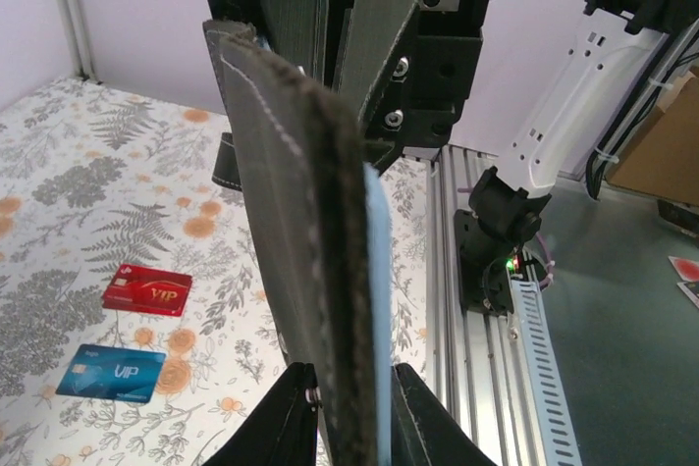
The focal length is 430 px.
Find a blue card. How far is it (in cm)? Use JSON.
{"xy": [112, 373], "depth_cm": 41.3}
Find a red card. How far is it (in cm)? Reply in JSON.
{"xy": [147, 289], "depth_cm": 48.7}
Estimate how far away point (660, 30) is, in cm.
37.5
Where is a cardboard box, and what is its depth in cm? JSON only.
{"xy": [687, 164], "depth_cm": 79.4}
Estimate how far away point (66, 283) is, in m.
0.475
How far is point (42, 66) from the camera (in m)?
0.741
